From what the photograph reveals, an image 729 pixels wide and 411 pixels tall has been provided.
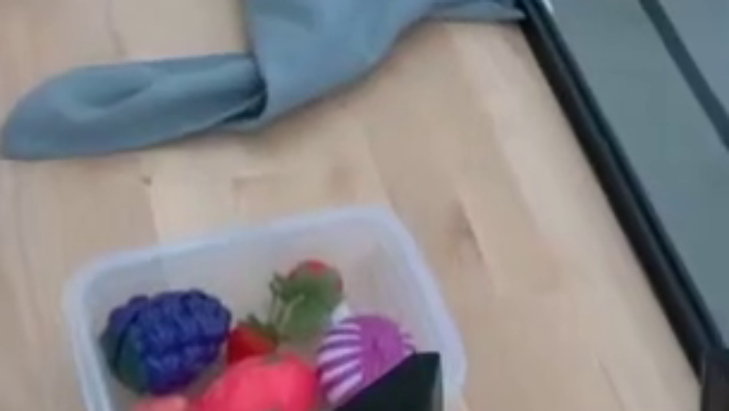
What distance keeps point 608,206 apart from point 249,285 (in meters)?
0.260

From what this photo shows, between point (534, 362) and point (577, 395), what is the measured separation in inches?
1.29

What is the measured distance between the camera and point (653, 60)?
78.61 inches

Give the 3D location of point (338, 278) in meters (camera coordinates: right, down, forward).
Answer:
(-0.013, 0.041, 0.440)

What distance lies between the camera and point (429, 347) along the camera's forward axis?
1.332 ft

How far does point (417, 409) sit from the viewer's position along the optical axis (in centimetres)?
8.4

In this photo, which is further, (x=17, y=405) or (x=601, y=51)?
(x=601, y=51)

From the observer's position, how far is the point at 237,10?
57.2 cm

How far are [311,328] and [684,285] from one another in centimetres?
25.0

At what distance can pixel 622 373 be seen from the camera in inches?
18.19

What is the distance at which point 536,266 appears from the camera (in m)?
0.497

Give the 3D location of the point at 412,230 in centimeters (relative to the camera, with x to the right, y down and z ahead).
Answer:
(3.2, 1.6, 49.5)

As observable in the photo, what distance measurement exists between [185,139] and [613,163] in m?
0.289

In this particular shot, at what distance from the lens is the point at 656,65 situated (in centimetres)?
198.7

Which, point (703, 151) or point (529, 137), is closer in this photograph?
point (529, 137)

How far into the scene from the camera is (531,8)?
619mm

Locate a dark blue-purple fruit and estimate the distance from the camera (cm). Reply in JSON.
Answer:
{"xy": [168, 335], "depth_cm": 38.0}

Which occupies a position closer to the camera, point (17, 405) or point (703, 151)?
point (17, 405)
